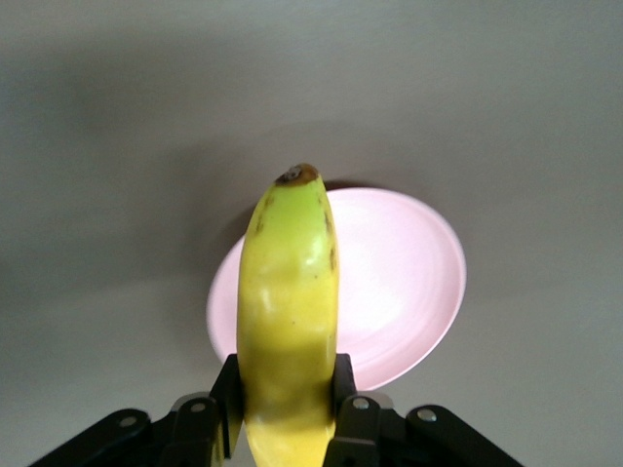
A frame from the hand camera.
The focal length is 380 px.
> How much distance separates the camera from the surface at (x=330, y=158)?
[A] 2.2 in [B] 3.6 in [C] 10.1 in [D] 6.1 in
C
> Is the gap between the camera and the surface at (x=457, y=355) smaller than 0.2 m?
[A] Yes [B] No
B
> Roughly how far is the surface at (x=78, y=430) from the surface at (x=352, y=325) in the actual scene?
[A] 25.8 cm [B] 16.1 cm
A
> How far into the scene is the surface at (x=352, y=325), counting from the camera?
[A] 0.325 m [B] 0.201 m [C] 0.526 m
A
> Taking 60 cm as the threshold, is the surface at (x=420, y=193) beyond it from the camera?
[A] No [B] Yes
A
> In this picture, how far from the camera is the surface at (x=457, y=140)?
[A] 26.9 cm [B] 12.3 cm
A
